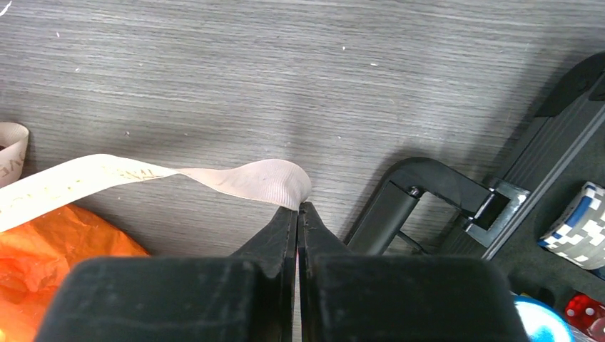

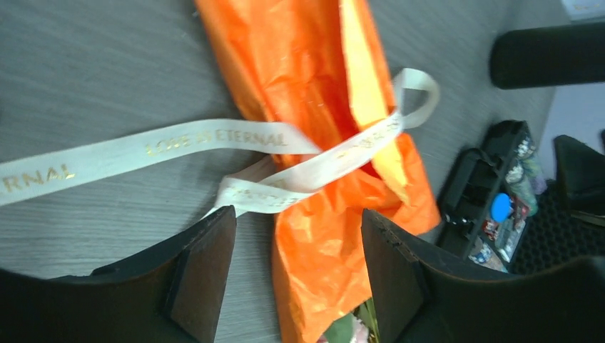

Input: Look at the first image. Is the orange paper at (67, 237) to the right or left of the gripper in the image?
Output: Left
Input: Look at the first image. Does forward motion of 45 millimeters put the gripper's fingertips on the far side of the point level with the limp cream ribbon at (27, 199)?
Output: Yes
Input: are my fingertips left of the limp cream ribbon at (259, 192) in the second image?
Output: No
